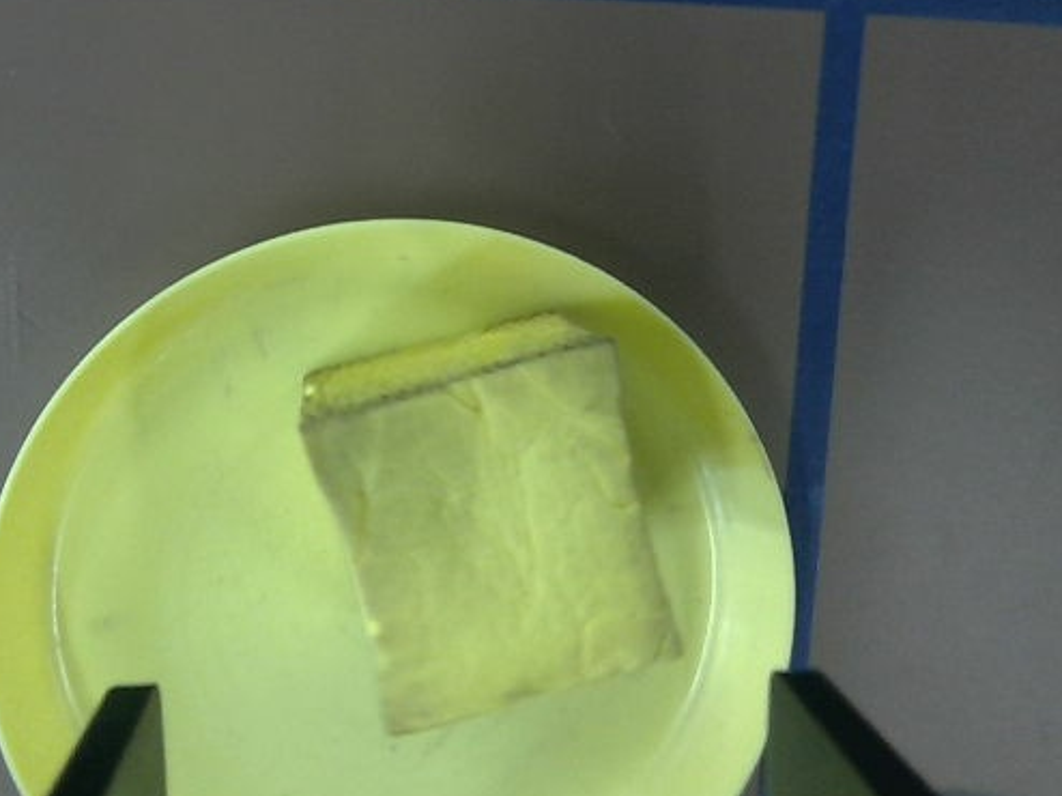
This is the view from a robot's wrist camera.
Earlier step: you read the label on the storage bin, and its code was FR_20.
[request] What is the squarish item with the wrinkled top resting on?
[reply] It is resting on a round plate.
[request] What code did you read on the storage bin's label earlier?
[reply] The code on the storage bin's label was FR_20.
[request] Grasp planning: width of the item near 486,545? Round it.
[reply] 6 centimetres
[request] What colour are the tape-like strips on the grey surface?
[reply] The strips are blue.
[request] Roughly how far is the yellow plate near 142,523 from the item near 486,545 in the actual scene? Round it.
[reply] 8 centimetres
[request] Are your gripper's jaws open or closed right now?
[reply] My gripper's jaws are open, with a wide gap between them.
